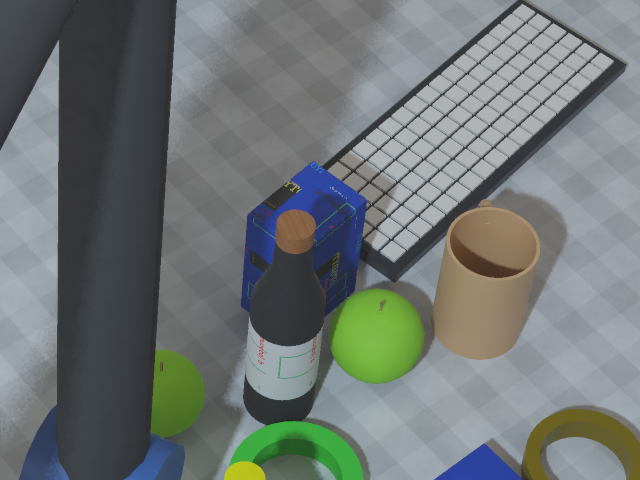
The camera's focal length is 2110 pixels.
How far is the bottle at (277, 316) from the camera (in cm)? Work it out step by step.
True size ≈ 5.9 cm
Edges: (249, 314), (323, 320)
Size in pixels = √((323 - 249)² + (320 - 314)²) = 74 px
Depth = focal length · true size / size in pixels = 2110 · 5.9 / 74 = 168.2 cm
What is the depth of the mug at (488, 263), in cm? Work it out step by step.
True size ≈ 13.5 cm
Edges: (464, 357), (502, 209)
Size in pixels = √((502 - 464)² + (357 - 209)²) = 153 px
Depth = focal length · true size / size in pixels = 2110 · 13.5 / 153 = 186.2 cm
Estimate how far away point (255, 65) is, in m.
2.02
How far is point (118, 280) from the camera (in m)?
1.32
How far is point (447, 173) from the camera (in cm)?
193.3
